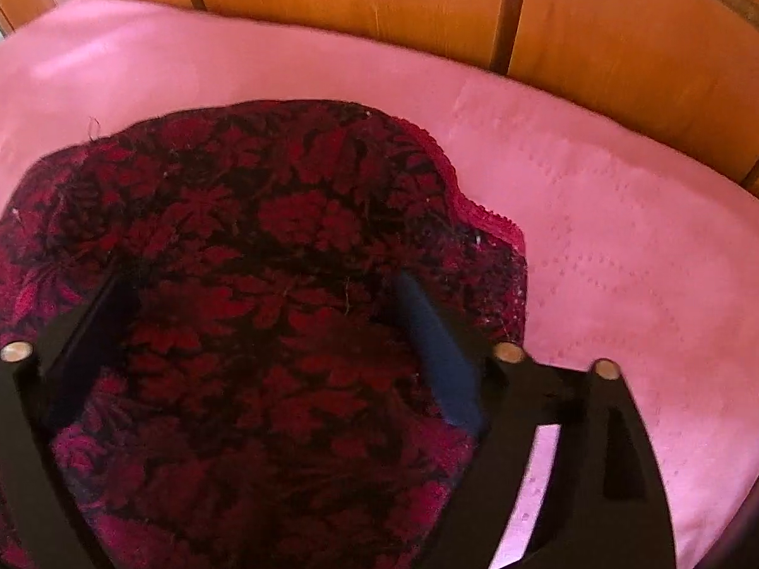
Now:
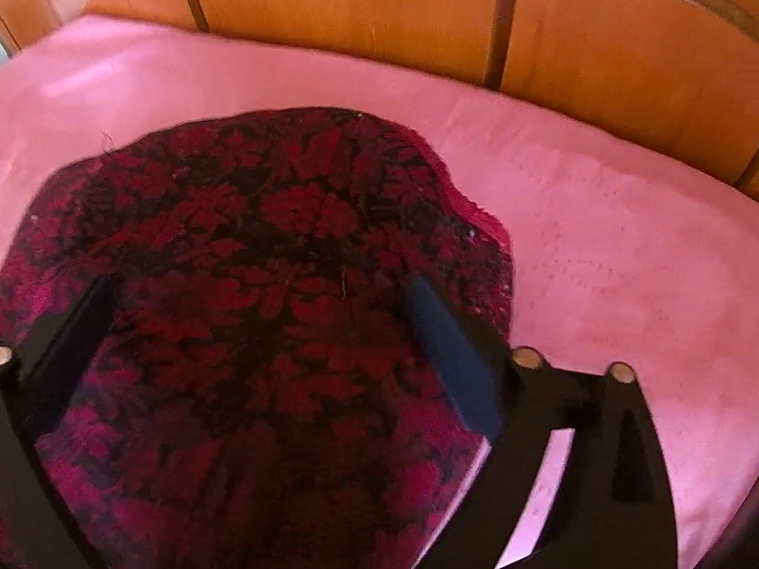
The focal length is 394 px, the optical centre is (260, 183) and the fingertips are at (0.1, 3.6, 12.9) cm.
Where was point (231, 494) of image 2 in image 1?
[220, 515]
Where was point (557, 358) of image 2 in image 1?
[562, 358]
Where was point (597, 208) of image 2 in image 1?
[608, 201]
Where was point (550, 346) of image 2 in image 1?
[556, 346]
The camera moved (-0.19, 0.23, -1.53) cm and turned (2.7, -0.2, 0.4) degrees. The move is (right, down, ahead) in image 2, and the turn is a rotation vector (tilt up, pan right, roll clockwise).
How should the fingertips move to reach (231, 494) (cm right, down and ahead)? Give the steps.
Match in image 1: (220, 515)
Lens distortion: too large to triangulate
Depth ≈ 8.9 cm
Right of the camera ≈ -0.8 cm
Down from the camera ≈ 9.2 cm
From the fingertips = (right, down, depth) - fingertips = (-0.8, 9.2, 8.9) - (0.1, 3.6, 12.9) = (-0.9, 5.6, -4.0) cm
If I closed now, would that point be between the fingertips? no
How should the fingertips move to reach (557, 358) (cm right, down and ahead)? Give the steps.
Match in image 1: (562, 358)
Lens distortion: too large to triangulate
Depth ≈ 15.6 cm
Right of the camera ≈ 16.6 cm
Down from the camera ≈ 9.8 cm
From the fingertips = (right, down, depth) - fingertips = (16.6, 9.8, 15.6) - (0.1, 3.6, 12.9) = (16.5, 6.2, 2.7) cm
If I closed now, would that point be between the fingertips? no
